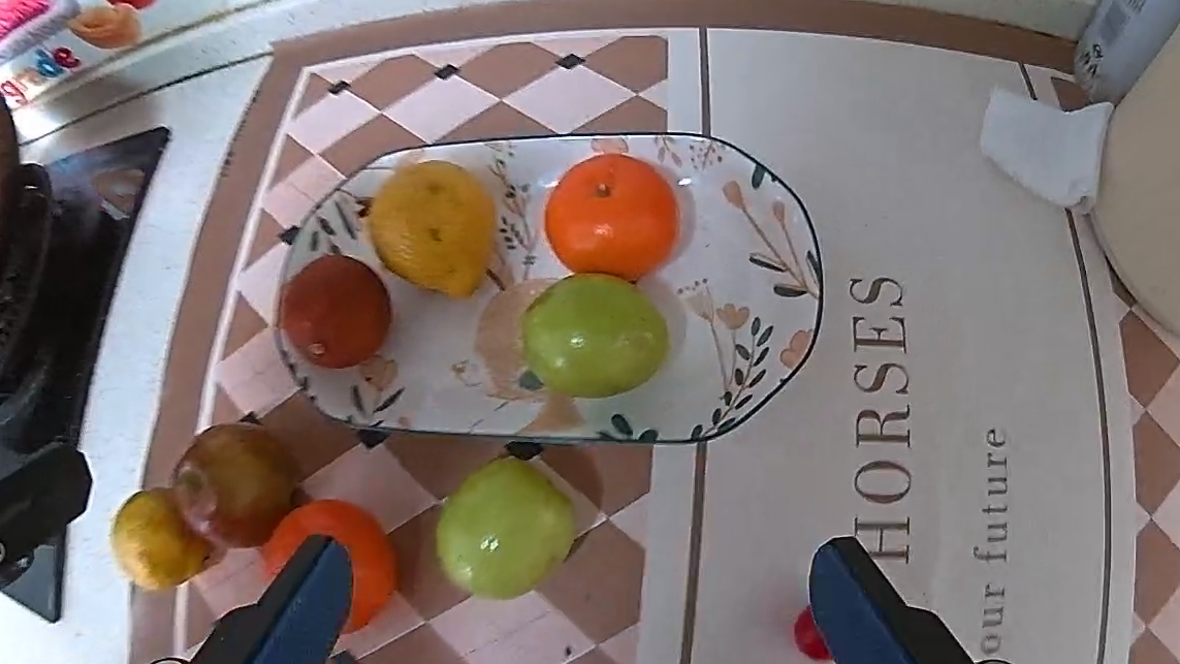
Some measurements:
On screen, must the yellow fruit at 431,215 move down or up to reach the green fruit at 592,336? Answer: down
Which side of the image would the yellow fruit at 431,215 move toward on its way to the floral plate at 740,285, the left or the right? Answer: right
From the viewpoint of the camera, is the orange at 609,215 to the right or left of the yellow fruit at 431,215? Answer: right
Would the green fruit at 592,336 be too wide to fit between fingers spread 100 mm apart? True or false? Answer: false
